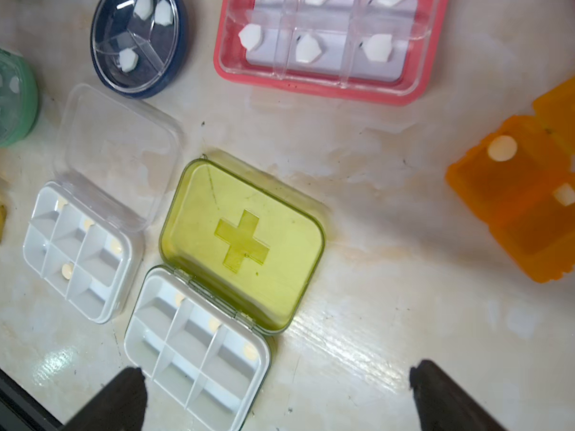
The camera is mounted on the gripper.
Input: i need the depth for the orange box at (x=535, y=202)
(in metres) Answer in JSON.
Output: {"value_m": 0.139}
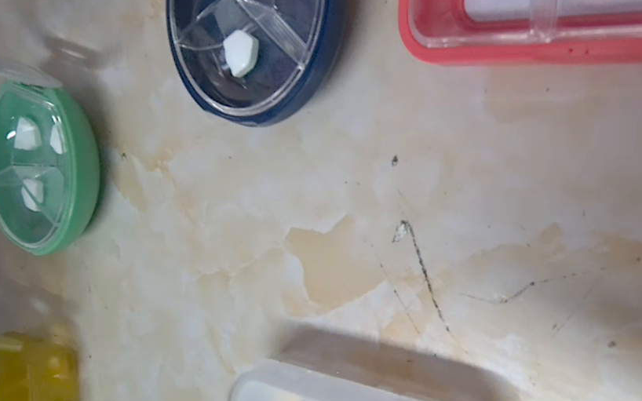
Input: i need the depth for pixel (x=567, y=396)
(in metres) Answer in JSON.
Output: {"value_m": 0.135}
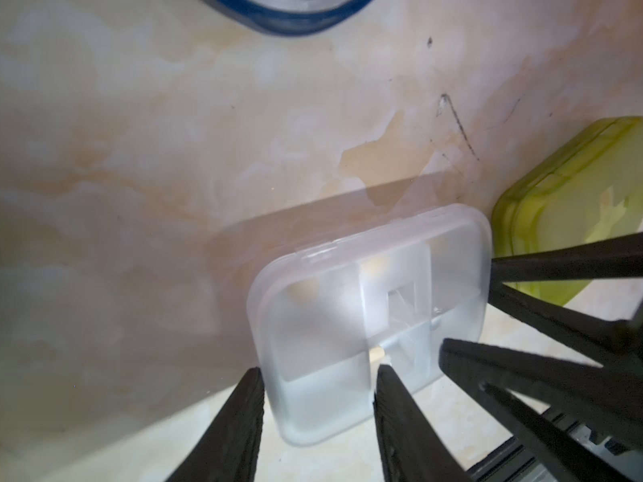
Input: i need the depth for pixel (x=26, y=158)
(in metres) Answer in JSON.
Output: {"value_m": 0.060}
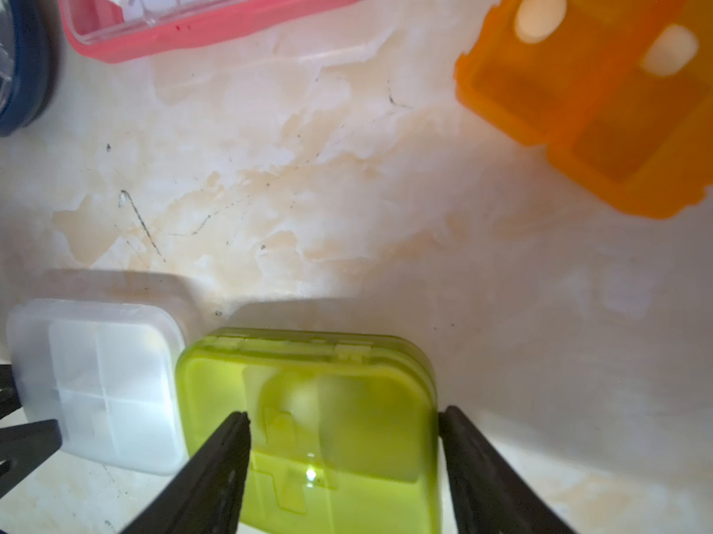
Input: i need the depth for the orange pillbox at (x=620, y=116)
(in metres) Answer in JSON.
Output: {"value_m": 0.077}
